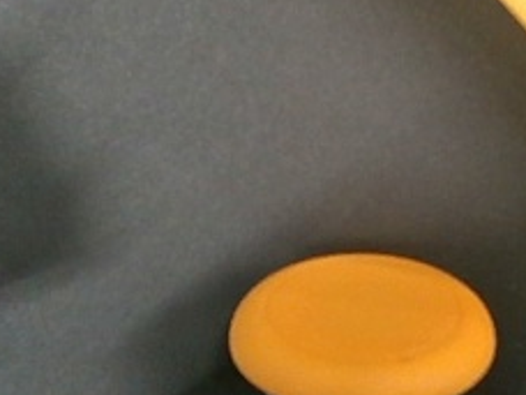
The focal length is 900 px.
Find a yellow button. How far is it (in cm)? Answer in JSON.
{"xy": [356, 336], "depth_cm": 12.8}
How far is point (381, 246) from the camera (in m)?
0.150
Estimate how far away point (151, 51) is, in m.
0.137
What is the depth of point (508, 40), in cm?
13.9
